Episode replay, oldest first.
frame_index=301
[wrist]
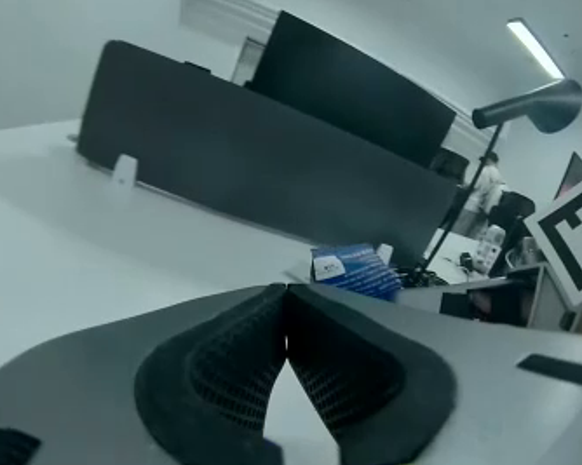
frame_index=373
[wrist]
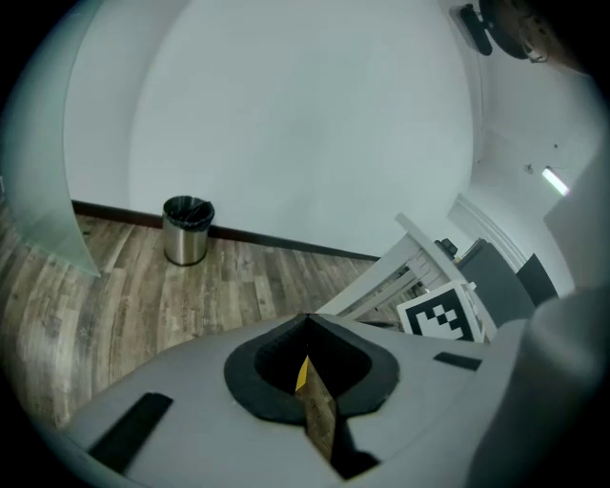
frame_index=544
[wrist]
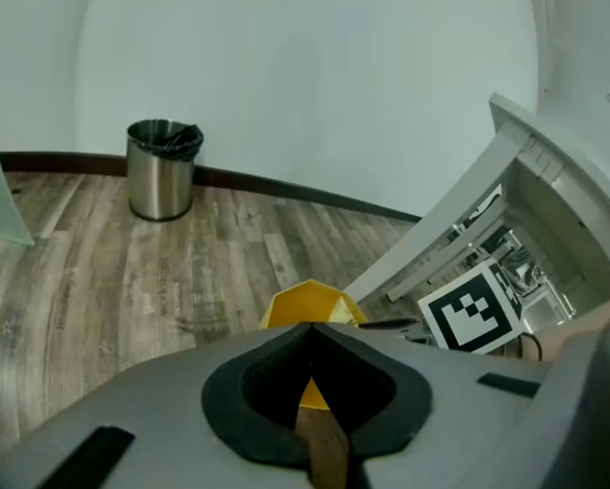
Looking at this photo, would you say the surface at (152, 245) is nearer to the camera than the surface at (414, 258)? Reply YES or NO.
NO
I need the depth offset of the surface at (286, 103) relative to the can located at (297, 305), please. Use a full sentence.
Taking the can located at (297, 305) as the reference, the surface at (286, 103) is farther away by 27.8 cm.
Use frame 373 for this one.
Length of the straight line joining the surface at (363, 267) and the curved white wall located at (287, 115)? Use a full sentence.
The actual distance between the surface at (363, 267) and the curved white wall located at (287, 115) is close to 182.2 cm.
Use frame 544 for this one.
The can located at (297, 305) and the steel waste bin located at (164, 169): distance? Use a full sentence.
The estimated distance from the steel waste bin located at (164, 169) to the can located at (297, 305) is 53.5 cm.
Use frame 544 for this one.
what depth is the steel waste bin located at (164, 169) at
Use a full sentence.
The camera is separated from the steel waste bin located at (164, 169) by 46.5 cm.
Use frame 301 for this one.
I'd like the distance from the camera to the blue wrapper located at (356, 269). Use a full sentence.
Looking through the camera, the blue wrapper located at (356, 269) is about 24.6 cm away.
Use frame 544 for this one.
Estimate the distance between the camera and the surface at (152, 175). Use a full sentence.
Relative to the camera, the surface at (152, 175) sits at a depth of 46.0 cm.
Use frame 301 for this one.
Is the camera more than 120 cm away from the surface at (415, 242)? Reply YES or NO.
NO
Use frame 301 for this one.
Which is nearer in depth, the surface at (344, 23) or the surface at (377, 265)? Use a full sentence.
Out of the surface at (344, 23) and the surface at (377, 265), closest to the camera is the surface at (377, 265).
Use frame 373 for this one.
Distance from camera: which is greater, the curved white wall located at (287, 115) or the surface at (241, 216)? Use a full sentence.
Between the curved white wall located at (287, 115) and the surface at (241, 216), the greater distance from the camera belongs to the surface at (241, 216).
